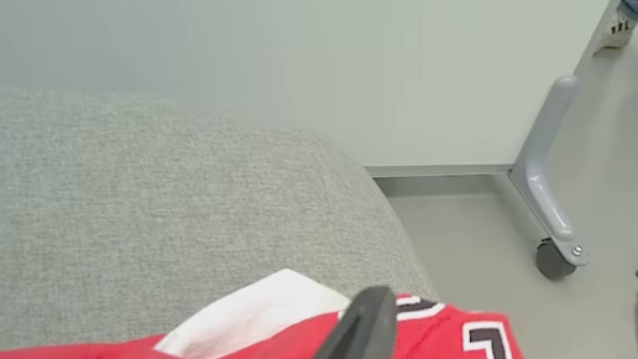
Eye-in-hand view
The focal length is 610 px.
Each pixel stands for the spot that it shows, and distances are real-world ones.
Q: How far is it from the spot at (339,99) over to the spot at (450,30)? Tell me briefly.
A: 5.9 in
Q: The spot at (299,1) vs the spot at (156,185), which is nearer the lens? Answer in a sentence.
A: It looks like the spot at (156,185) is nearer.
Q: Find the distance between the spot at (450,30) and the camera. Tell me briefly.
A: Looks like 27.7 in.
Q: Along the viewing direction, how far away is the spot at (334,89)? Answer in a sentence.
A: I'd estimate 28.2 in.
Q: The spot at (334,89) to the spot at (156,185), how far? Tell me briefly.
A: Just about 16.5 in.
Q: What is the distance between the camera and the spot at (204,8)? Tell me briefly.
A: 24.7 in, roughly.
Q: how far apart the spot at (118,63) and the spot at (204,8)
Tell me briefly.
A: 3.7 in
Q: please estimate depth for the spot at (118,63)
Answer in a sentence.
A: It's roughly 25.3 in from the lens.
